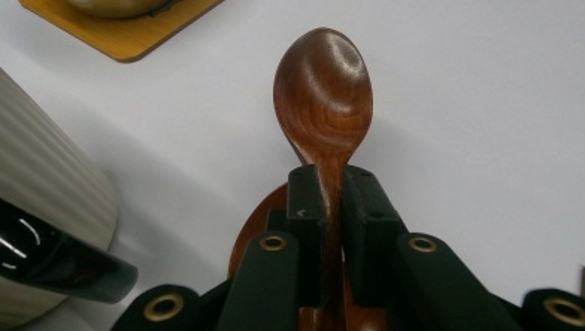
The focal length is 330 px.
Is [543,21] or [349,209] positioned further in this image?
[543,21]

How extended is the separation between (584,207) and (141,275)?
0.227 m

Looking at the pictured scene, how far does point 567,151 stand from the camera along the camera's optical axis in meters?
0.186

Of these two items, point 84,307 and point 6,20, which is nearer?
point 84,307

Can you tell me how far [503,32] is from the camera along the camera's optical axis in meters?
0.249

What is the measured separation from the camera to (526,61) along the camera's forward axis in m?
0.229

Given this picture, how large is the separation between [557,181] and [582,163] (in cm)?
2.3

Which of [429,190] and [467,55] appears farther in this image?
[467,55]

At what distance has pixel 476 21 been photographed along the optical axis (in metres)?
0.257

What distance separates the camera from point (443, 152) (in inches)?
7.38

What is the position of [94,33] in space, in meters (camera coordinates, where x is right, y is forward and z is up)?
(-0.148, 0.244, 0.099)

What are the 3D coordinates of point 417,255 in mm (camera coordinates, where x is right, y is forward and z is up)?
(25, 65, -18)

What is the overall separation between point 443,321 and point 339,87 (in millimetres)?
98

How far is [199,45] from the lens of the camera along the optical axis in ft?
0.795

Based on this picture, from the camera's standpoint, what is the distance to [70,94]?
0.709ft

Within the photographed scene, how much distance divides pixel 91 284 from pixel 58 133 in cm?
7.0

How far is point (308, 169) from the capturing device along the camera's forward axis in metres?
0.105

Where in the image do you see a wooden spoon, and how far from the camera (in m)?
(324, 100), 0.129 m
